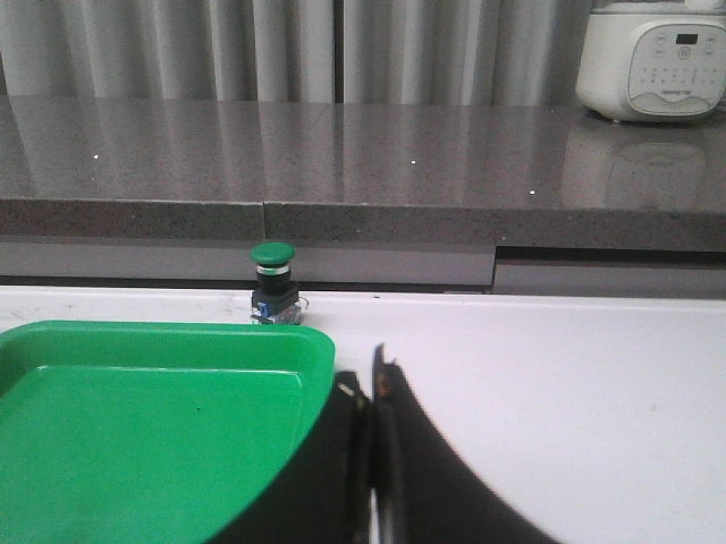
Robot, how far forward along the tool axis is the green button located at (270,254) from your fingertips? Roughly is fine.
Still 33 cm.
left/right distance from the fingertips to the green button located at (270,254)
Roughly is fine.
That's 8 cm left.
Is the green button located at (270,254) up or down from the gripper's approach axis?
It's down in the gripper's frame.
